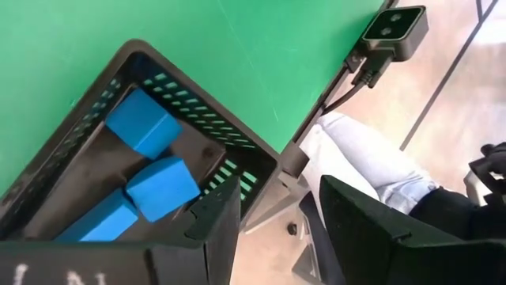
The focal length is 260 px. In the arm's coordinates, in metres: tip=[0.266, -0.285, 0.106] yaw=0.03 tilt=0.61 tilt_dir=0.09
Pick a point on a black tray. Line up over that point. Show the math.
Black tray: pixel (236, 154)
Going straight down, the gripper lands at: (191, 136)
Error right in the picture ≈ 0.027 m
Error up in the picture ≈ -0.013 m
Picture right, in the arm's axes = (cos(yaw), sin(yaw)) = (cos(0.03), sin(0.03)) = (1.000, 0.030)
Picture up, in the arm's axes = (-sin(yaw), cos(yaw)) = (-0.030, 1.000)
Move = error right × picture right + error up × picture up = 0.027 × (1.000, 0.030) + (-0.013) × (-0.030, 1.000) = (0.027, -0.012) m
Goal = tip + move = (0.266, -0.285) + (0.027, -0.012) = (0.293, -0.297) m
Length of the move = √(0.027² + (-0.012)²) = 0.030 m
Lined up already (within 0.02 m)? 0.030 ≥ 0.02, so no
